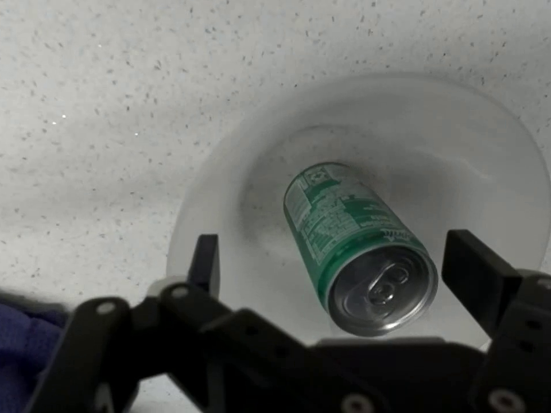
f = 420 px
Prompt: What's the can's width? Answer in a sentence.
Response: The breadth of the can is about 5.3 cm.

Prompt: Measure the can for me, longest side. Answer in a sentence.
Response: The object referred to as the can is roughly 10.7 cm long.

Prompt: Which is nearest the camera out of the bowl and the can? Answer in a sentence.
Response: Between the bowl and the can, the lens is nearest to the can.

